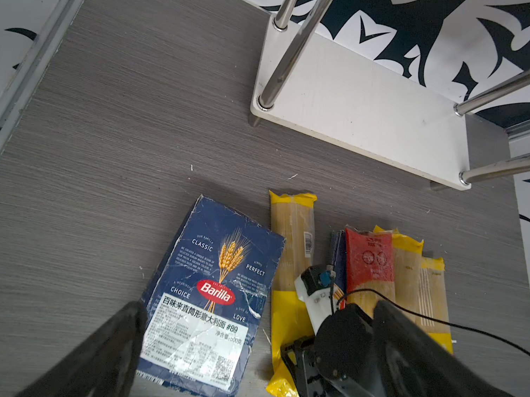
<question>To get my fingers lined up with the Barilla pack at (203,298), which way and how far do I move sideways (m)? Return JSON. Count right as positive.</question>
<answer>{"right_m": -0.060}</answer>
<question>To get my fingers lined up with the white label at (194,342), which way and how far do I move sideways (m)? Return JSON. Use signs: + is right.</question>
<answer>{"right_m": -0.068}</answer>
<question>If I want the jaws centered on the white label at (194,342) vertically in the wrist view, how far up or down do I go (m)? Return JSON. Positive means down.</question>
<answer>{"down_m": 0.185}</answer>
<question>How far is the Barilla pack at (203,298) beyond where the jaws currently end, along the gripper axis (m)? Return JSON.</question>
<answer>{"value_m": 0.132}</answer>
